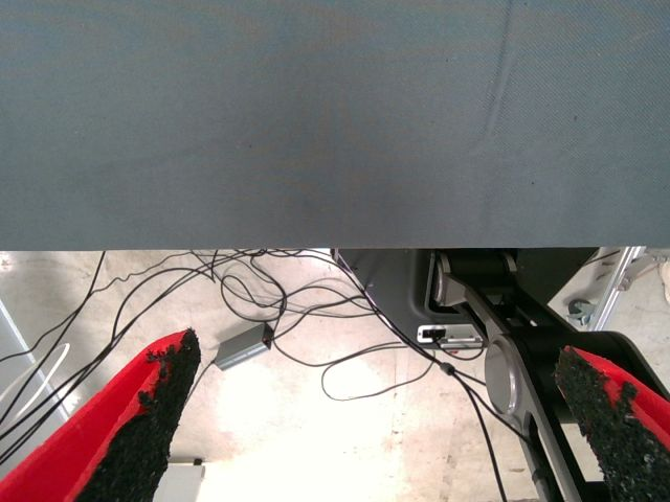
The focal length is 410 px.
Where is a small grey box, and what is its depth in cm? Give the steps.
Position in the image: (252, 342)
Edge pixels: (215, 359), (272, 333)
Size in pixels = √((272 - 215)² + (359 - 333)²) = 63 px
Actual size ≈ 23.3 cm
Depth = focal length · actual size / size in pixels = 410 · 23.3 / 63 = 151.6 cm
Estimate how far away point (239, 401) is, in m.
1.709
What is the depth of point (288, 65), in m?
0.197
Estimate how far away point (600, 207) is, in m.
0.243
